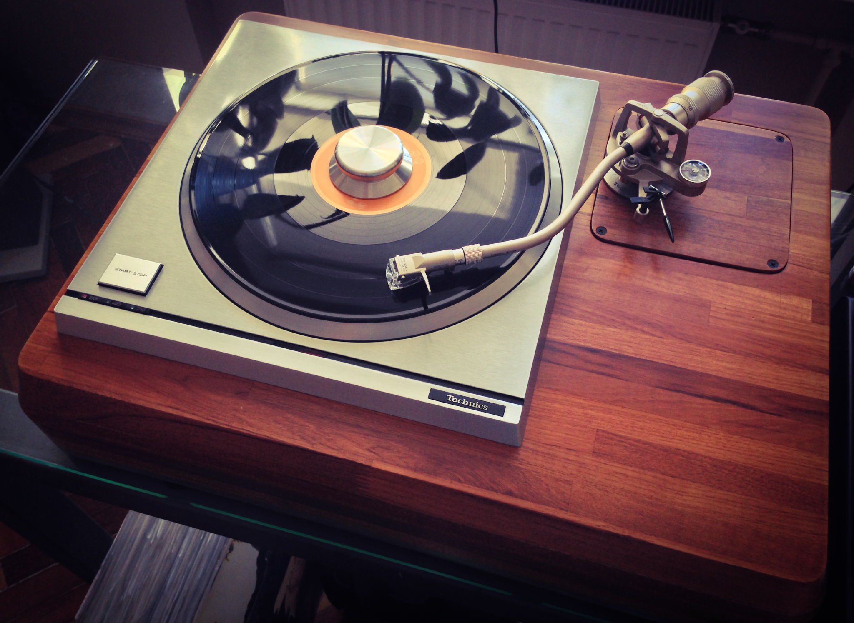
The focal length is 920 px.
How much distance separates the camera from the spot at column 622, row 417, in centimetres? A rough figure will do.
=> 69 centimeters
Please tell me the depth of the record spindle weight at column 370, row 163 as seen from the camera. In centimetres, please. A rough figure will do.
=> 74 centimeters
If you stretched a string from the tonearm tube at column 621, row 168 straight to the record spindle weight at column 370, row 163, how long would it be, in centimetres? A rough figure will do.
=> 21 centimeters
Can you measure the vinyl record at column 352, row 236 to the spot at column 800, row 225, in centimetres? A rough figure will do.
=> 37 centimeters
